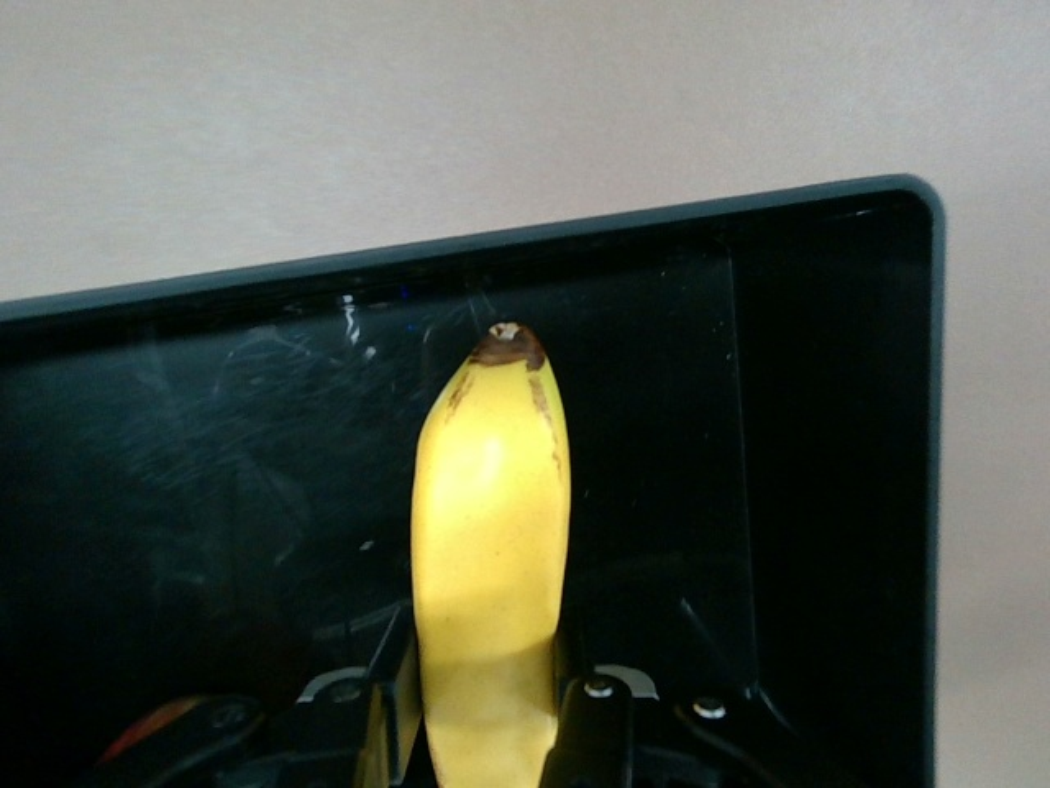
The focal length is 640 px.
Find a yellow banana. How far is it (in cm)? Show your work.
Position in the image: (489, 509)
Edges: (410, 555), (566, 555)
Size in the image = 566 - 410 = 156 px
Actual size ~ 3.5 cm
Distance = focal length * actual size / size in the image = 640 * 3.5 / 156 = 14.4 cm
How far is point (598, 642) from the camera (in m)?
0.288
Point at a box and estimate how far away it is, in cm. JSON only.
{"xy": [493, 243], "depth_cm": 13.3}
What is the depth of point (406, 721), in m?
0.135
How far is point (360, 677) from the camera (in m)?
0.125
